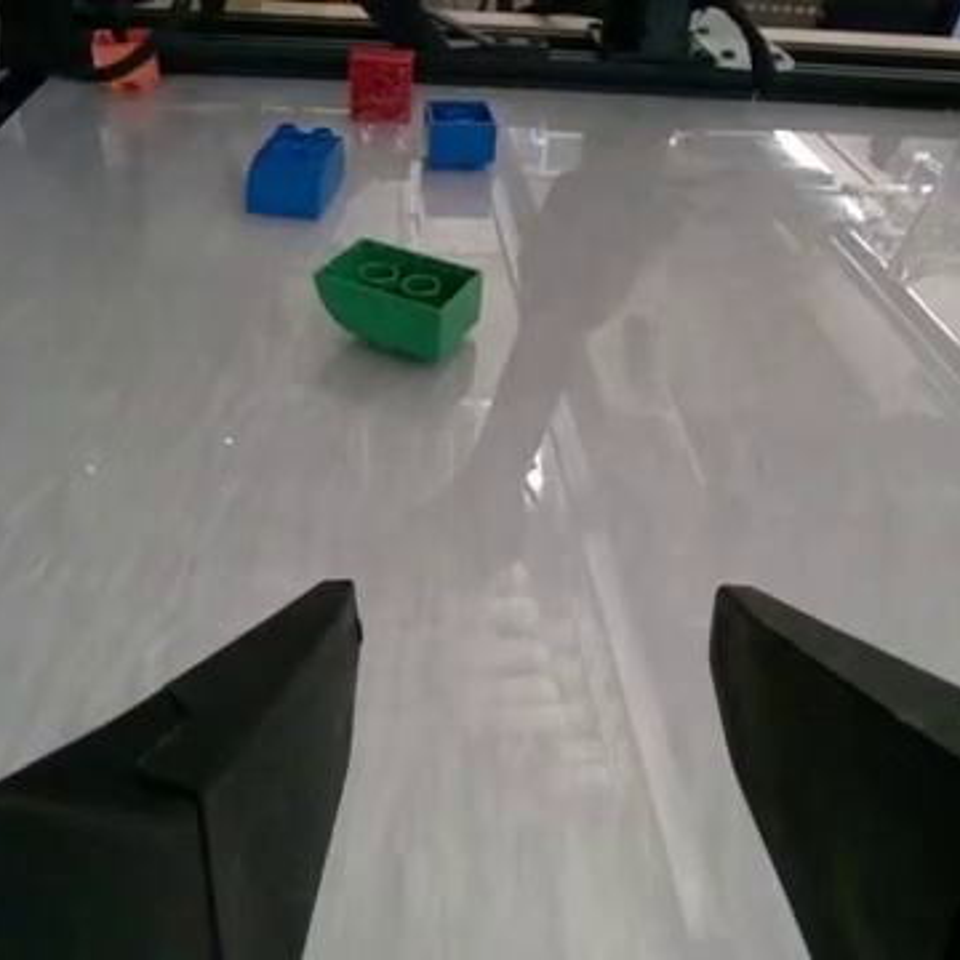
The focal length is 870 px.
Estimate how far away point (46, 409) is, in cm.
26.2
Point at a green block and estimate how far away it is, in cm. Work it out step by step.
Position in the image: (398, 294)
Endpoints: (314, 277), (476, 323)
Apparent span = sqrt((476 - 314)^2 + (323 - 277)^2) = 168 px
Real span ≈ 5.5 cm
Distance = focal length * real span / apparent span = 870 * 5.5 / 168 = 28.5 cm
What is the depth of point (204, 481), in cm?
24.2
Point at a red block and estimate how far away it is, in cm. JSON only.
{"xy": [377, 78], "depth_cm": 45.1}
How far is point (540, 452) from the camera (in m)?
0.26
